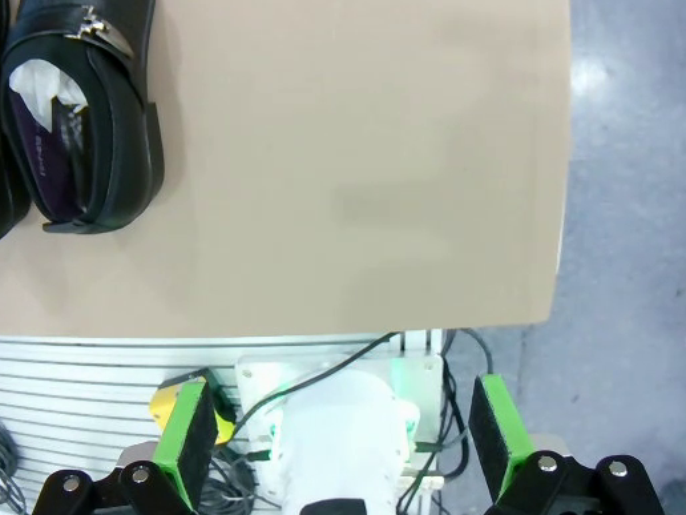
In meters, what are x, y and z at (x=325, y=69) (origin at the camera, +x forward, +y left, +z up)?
(0.305, 0.012, 0.125)

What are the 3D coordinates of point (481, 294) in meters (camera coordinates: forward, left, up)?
(0.369, -0.109, -0.029)

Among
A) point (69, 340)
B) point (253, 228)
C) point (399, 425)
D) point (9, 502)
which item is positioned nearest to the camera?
point (253, 228)

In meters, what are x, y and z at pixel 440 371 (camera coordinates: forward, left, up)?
(0.542, -0.113, -0.132)

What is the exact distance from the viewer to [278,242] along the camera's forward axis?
1.160 feet

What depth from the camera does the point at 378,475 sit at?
43.0 centimetres

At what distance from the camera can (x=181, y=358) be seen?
21.92 inches

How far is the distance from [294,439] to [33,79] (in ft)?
1.338

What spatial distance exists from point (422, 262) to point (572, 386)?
1.378 m

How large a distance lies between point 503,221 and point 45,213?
1.026 feet

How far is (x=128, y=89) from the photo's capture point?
25.9 centimetres

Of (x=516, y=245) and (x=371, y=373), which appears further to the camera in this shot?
(x=371, y=373)

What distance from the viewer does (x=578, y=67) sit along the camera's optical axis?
1098 millimetres

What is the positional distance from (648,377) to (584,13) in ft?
4.030

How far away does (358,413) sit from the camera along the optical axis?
0.496m

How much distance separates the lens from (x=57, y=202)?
0.839 ft

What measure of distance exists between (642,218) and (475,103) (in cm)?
122.7

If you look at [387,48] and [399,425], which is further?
[399,425]

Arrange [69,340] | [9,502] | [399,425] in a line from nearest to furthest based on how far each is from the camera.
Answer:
[399,425]
[69,340]
[9,502]

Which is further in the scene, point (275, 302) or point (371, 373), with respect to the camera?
point (371, 373)

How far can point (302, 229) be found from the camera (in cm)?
35.0

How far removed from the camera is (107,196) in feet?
0.859

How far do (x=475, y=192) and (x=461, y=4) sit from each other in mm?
133
